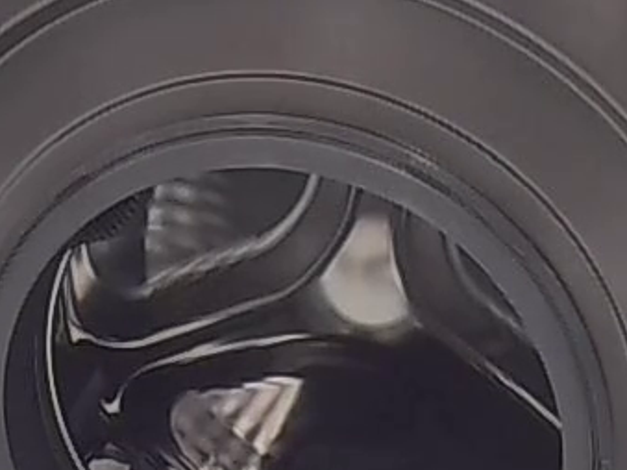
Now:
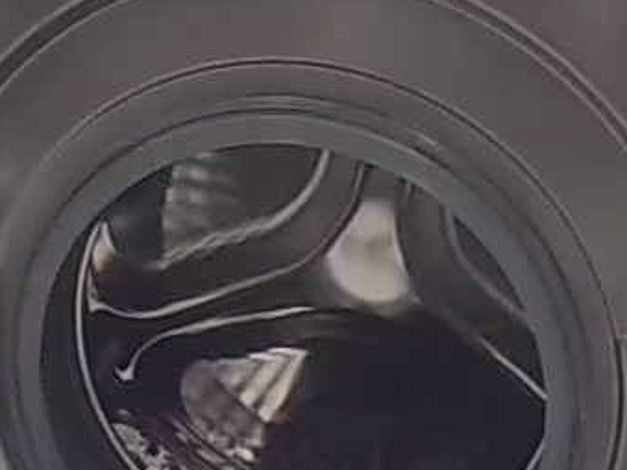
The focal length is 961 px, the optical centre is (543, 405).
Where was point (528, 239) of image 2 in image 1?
[538, 269]
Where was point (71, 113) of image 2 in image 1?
[24, 140]
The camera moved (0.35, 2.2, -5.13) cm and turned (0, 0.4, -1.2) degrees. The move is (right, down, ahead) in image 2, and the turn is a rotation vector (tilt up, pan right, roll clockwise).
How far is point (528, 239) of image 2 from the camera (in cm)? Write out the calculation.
Same point in image 1: (538, 269)
Lens distortion: small
Corrected for the turn = (538, 269) rotated by (0, -0.4, 1.2) degrees = (534, 269)
Disparity in y = 269 - 239 = 30 px
Pixels from centre = 269 - 405 = -136 px
Depth = (focal length × move down - pixels from centre × move ahead) / disparity = (961 × 2.2 - (-136) × (-5.13)) / 30 = (2114.2 - 697.68) / 30 = 1416.52 / 30 = 47.2 cm
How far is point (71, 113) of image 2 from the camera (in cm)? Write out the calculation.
Same point in image 1: (24, 140)
Lens distortion: too large to triangulate
Depth ≈ 44.1 cm
